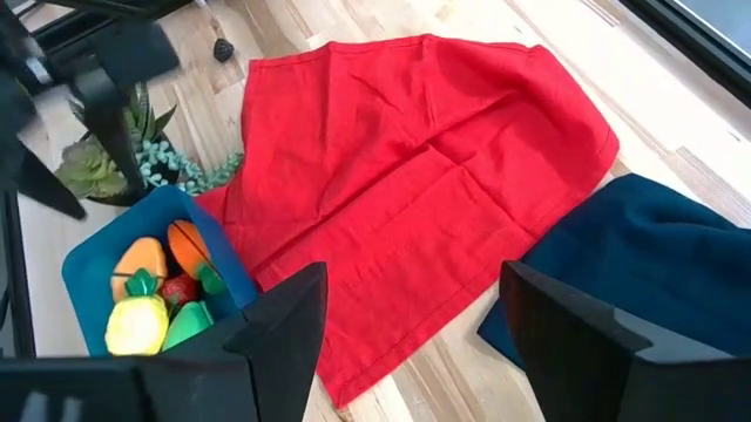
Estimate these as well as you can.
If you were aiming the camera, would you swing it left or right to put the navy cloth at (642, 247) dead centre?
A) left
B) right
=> B
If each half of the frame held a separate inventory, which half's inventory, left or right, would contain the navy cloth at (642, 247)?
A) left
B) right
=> B
